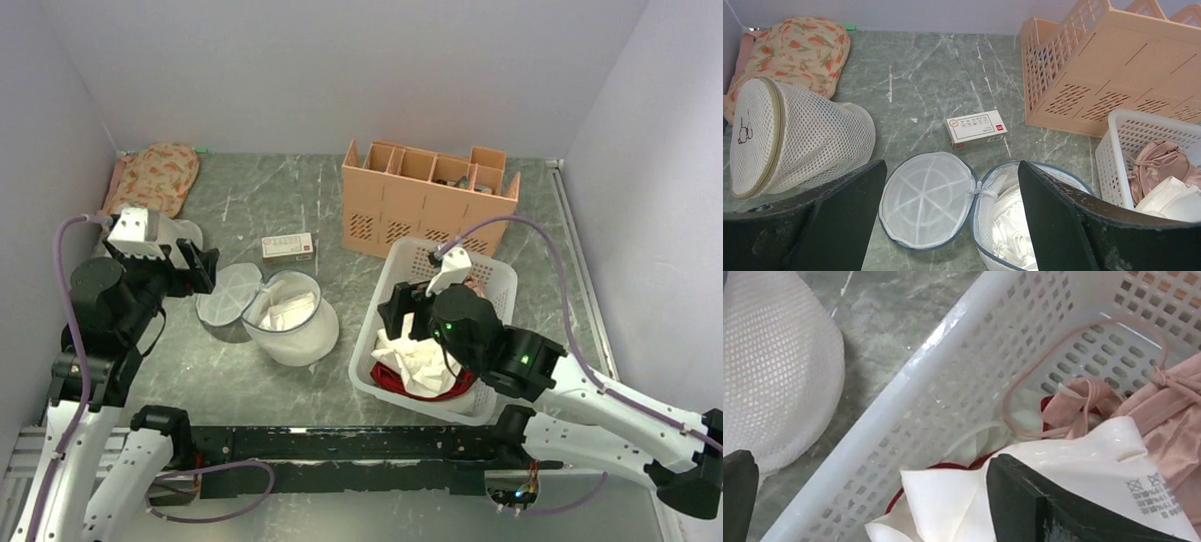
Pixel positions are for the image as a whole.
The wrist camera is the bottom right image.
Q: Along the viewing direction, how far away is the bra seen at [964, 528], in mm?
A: Approximately 245 millimetres.
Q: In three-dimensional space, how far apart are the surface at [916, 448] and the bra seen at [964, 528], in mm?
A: My estimate is 66 millimetres.
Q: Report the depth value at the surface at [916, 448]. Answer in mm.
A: Roughly 291 millimetres from the viewpoint.
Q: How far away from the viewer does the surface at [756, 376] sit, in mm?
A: About 266 millimetres from the camera.
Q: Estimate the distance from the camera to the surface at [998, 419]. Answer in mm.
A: I'd say 331 millimetres.
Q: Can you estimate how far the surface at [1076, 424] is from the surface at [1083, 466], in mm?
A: 73 millimetres or so.
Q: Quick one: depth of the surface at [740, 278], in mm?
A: It's about 254 millimetres away.
